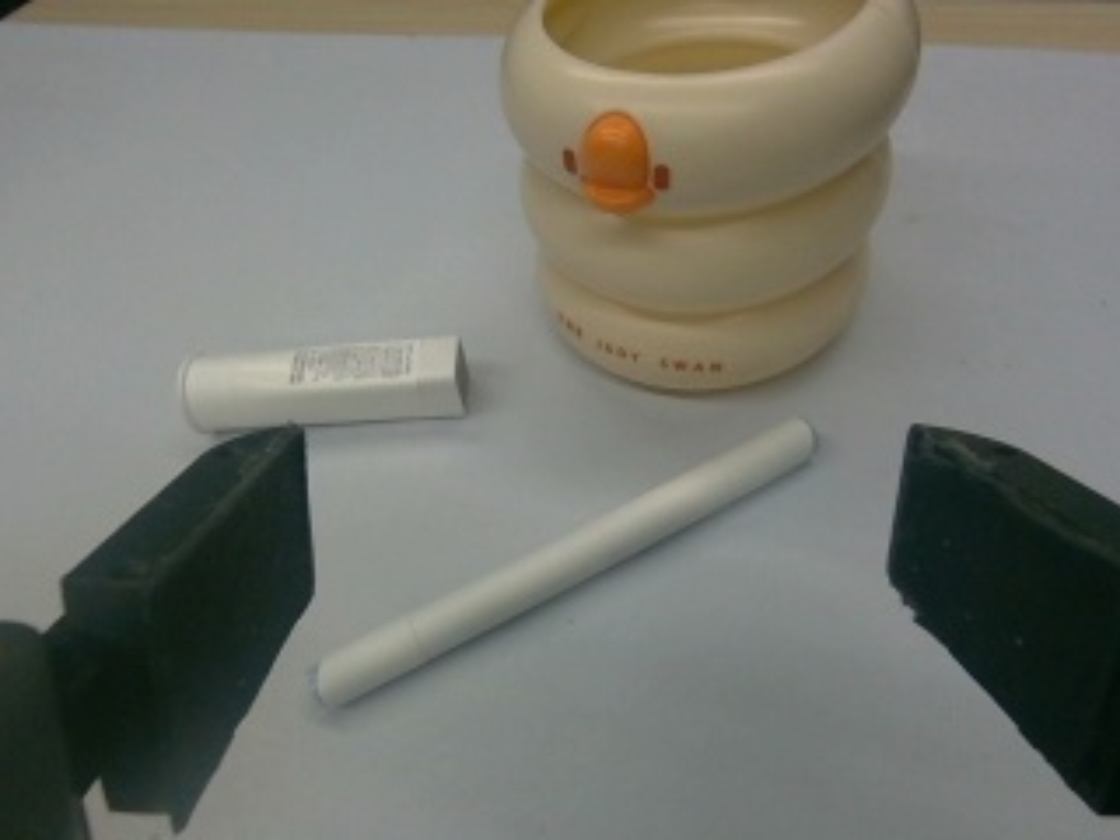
<question>Which side of the short white tube needs a block so the orange duck-bill knob can't slide sideways into it, left or right, from the camera's view?</question>
<answer>right</answer>
<question>Of the orange duck-bill knob and the short white tube, how many sit further left in the photo than the short white tube: one or none?</question>
<answer>none</answer>
